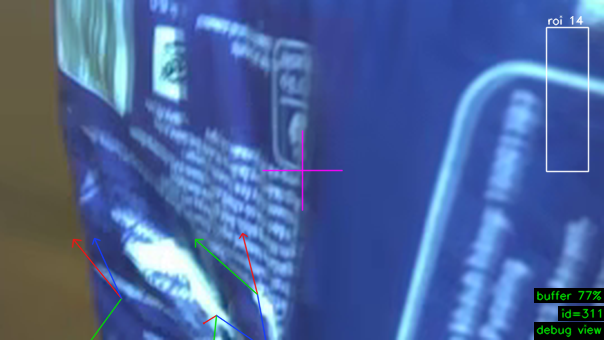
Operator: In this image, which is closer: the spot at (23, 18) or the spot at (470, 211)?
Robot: the spot at (470, 211)
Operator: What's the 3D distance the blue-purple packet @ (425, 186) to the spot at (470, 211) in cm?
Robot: 0.5 cm
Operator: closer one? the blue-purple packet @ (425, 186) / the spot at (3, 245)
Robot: the blue-purple packet @ (425, 186)
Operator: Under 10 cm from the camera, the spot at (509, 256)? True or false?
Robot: true
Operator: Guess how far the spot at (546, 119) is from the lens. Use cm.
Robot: 5.8 cm
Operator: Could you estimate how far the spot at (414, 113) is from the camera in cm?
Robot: 6.6 cm
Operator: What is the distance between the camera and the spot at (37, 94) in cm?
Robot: 61.3 cm
